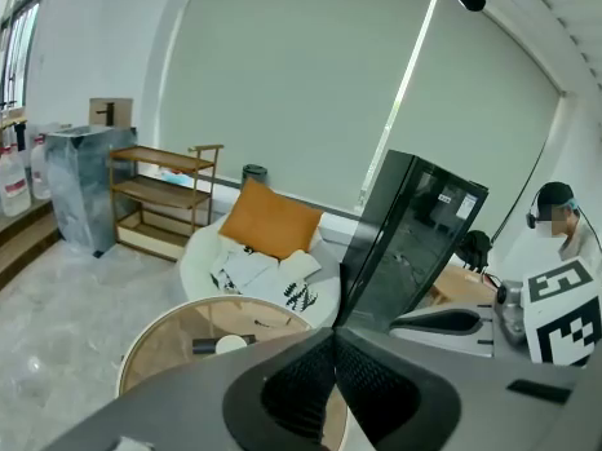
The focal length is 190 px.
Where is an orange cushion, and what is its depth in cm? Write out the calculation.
Location: (265, 220)
Endpoints: (233, 205), (310, 241)
Apparent size = sqrt((310 - 233)^2 + (241 - 205)^2) = 85 px
Real size: about 50.1 cm
Depth = focal length * real size / apparent size = 190 * 50.1 / 85 = 112.0 cm
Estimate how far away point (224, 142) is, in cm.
123.2
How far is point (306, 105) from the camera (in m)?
1.150
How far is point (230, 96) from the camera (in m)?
1.074
